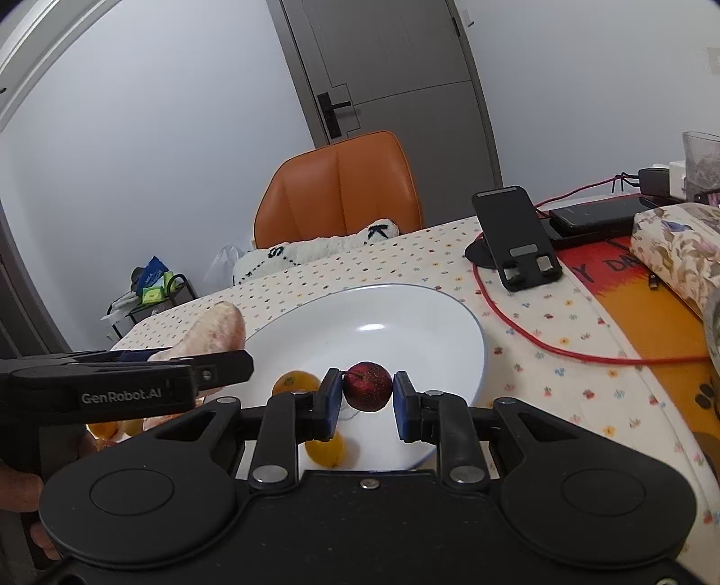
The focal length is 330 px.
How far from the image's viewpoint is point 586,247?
32.3 cm

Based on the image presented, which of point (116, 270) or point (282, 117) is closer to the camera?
point (282, 117)

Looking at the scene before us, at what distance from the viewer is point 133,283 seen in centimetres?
172.6

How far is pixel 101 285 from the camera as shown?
5.955 ft

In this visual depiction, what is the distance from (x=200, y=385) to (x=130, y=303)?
2.05 m

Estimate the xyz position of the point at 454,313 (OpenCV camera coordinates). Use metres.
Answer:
(0.061, 0.012, 0.235)

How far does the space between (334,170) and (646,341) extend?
30.28 inches

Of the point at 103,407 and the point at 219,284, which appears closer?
the point at 103,407

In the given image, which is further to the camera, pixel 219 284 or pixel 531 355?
pixel 219 284

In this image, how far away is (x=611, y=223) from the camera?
1.024ft

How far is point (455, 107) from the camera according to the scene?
144.6 centimetres

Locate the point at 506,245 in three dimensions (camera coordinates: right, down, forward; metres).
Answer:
(0.134, -0.051, 0.310)

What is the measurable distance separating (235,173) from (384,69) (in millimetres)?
919

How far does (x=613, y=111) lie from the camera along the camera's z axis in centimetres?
60.4

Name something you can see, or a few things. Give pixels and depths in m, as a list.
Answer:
- white plate (454,315): 0.235 m
- small dark red fruit (369,384): 0.126 m

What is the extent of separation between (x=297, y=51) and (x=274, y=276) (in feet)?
4.58

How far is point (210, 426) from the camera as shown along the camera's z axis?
7.2cm

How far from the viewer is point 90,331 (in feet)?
6.54
